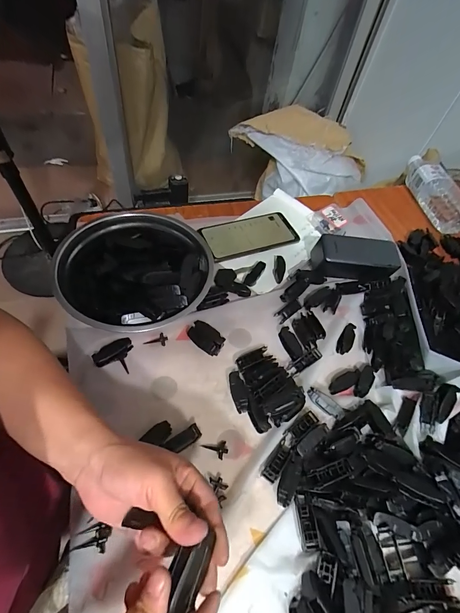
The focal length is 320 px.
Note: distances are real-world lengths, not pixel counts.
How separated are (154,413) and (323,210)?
1.431 ft

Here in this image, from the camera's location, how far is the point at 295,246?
54.4cm

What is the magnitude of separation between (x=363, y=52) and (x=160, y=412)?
1.192 metres

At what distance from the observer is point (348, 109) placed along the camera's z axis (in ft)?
3.674

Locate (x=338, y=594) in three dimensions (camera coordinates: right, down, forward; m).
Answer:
(0.097, 0.257, 0.281)

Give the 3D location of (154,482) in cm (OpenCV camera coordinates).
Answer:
(-5.6, 12.9, 23.1)

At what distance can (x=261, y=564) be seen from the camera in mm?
300

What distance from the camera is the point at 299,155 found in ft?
3.468

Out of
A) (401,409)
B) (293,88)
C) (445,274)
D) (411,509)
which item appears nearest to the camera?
(411,509)

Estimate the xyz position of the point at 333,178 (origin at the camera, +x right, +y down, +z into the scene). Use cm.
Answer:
(35.8, -44.3, 109.1)

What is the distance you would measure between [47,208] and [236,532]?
1.315m

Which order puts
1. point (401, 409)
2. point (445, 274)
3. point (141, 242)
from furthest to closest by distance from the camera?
point (445, 274) > point (141, 242) > point (401, 409)

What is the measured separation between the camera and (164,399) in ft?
1.249

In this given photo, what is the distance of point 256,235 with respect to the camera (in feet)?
1.761

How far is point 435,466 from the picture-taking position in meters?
0.335

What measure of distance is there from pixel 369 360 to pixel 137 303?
328mm

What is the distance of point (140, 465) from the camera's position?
23.7 centimetres

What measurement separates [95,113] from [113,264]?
917 millimetres

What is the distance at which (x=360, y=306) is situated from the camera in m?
0.488

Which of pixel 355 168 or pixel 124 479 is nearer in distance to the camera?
pixel 124 479

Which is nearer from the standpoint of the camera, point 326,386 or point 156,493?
point 156,493

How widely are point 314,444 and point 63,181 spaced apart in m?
1.653

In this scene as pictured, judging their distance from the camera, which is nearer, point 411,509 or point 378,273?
point 411,509
